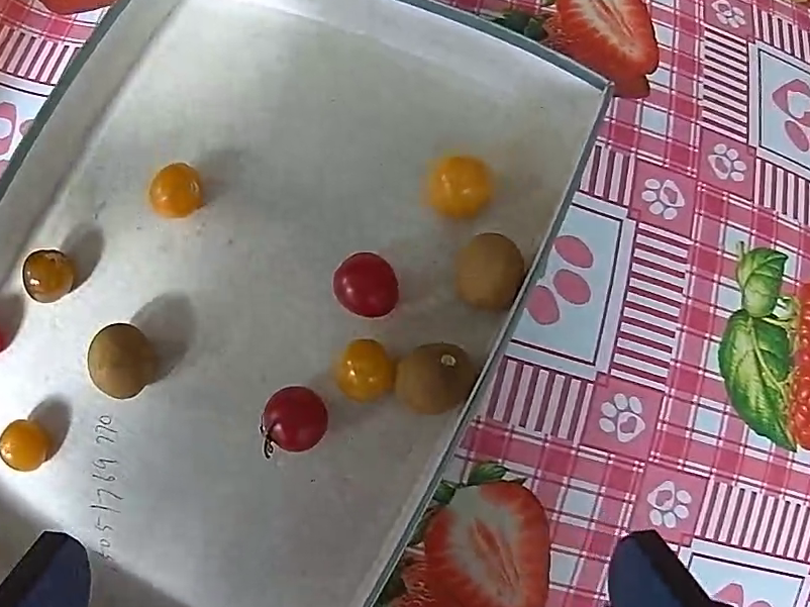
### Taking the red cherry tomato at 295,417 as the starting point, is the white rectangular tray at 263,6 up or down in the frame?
up

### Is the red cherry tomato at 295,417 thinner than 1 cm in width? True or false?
false

